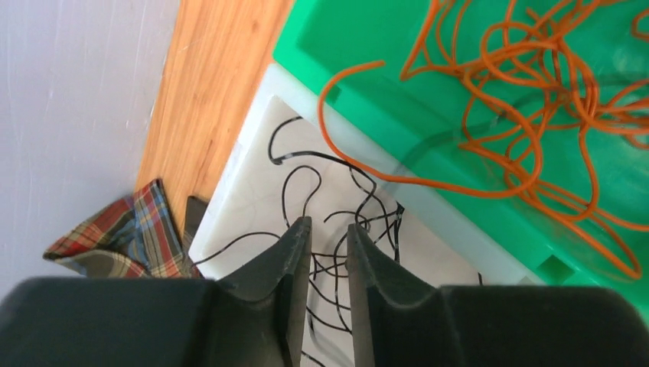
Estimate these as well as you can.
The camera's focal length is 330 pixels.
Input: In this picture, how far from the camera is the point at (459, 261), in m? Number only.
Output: 0.177
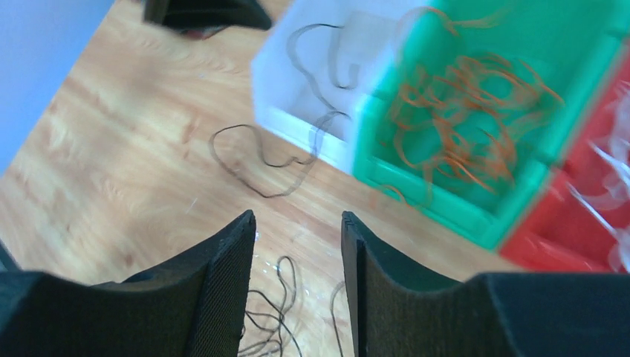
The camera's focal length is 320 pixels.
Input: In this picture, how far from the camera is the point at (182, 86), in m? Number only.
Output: 0.431
